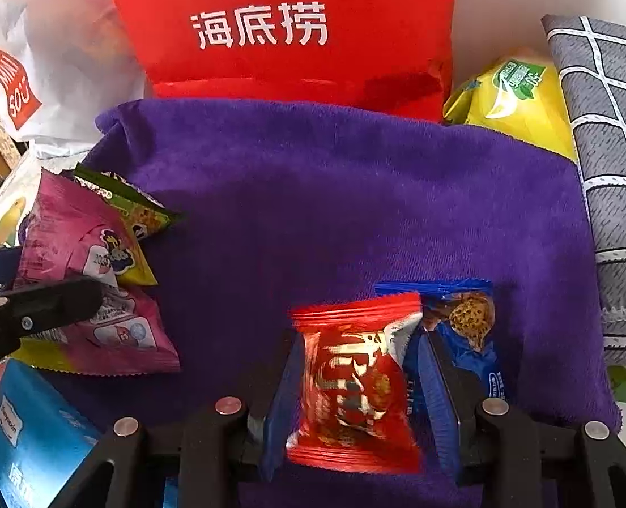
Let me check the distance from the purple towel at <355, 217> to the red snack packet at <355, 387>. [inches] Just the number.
3.9
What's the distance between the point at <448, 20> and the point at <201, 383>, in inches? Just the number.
8.6
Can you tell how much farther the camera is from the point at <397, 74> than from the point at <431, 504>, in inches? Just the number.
2.6
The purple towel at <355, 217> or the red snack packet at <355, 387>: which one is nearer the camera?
red snack packet
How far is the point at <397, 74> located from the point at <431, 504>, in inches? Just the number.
8.4
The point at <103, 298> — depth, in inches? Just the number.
5.4
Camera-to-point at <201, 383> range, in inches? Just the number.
6.1
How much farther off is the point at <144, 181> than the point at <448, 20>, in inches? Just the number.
4.1
